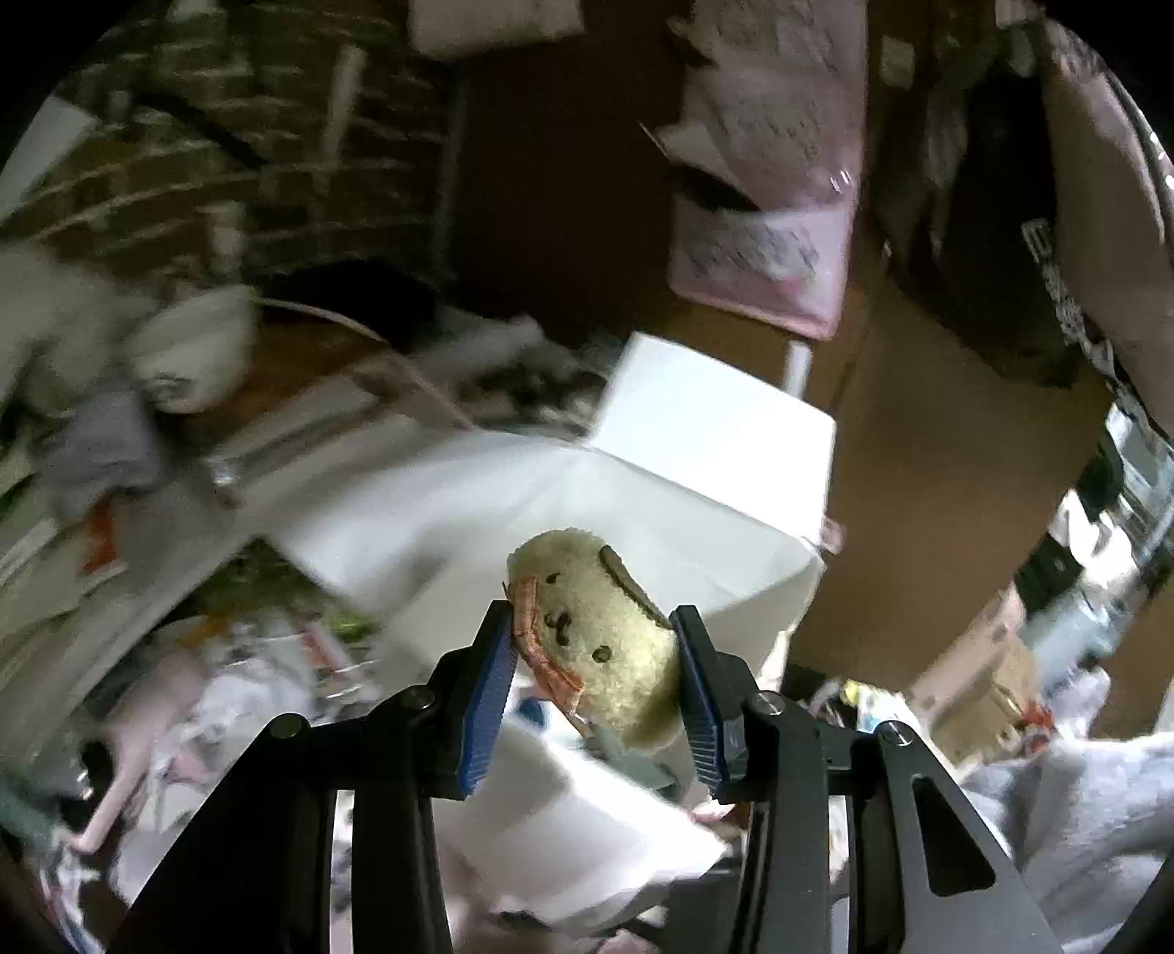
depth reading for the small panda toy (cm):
10
